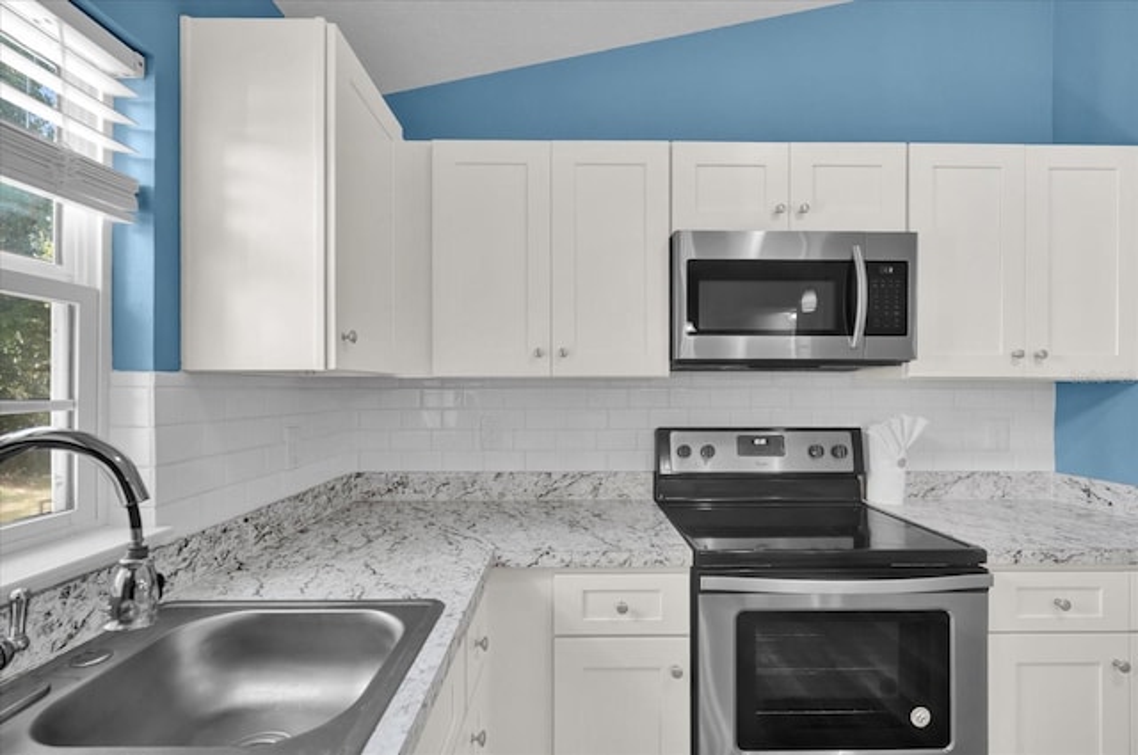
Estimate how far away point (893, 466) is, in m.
2.314
